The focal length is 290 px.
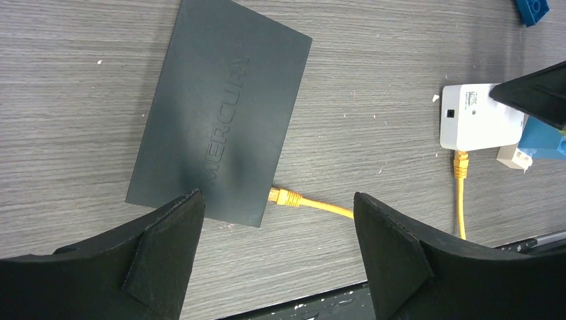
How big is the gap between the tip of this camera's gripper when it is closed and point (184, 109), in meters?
0.101

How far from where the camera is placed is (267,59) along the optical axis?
0.715 ft

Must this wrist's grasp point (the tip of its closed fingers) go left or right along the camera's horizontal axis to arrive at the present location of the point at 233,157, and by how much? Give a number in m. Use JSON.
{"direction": "left", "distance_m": 0.035}

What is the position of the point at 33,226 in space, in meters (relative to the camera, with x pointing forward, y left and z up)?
(0.198, 0.173, -0.045)

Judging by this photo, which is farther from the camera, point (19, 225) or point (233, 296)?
point (233, 296)

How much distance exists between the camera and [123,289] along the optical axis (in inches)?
2.91

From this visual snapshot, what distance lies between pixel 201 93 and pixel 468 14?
0.307 m

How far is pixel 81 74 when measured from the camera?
199 millimetres

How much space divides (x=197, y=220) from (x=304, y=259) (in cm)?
16.4

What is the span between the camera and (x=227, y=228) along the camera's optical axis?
0.246 meters

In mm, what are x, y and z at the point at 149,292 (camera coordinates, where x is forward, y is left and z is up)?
(88, 41, -40)

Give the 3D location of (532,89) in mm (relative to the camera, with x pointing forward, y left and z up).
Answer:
(268, -235, 69)

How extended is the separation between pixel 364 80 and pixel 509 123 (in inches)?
7.17

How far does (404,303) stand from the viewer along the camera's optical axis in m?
0.088

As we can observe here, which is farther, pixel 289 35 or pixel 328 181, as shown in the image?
pixel 328 181

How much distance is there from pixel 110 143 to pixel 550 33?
1.693 ft

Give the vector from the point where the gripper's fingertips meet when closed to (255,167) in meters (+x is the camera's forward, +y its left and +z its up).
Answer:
(0.074, 0.019, 0.014)

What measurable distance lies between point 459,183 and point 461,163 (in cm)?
2.5

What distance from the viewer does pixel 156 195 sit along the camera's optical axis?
0.201 meters

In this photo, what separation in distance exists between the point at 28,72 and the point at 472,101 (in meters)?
0.380

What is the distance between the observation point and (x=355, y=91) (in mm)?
275

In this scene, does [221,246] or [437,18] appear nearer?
[221,246]

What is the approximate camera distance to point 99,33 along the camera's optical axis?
0.656ft

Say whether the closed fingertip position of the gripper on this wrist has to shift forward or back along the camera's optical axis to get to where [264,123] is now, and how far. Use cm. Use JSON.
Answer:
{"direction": "forward", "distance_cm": 7.3}

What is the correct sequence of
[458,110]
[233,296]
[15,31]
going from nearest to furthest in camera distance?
[15,31] → [233,296] → [458,110]

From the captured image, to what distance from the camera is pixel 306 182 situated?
0.877 feet

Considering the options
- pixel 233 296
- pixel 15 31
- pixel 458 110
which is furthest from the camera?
pixel 458 110
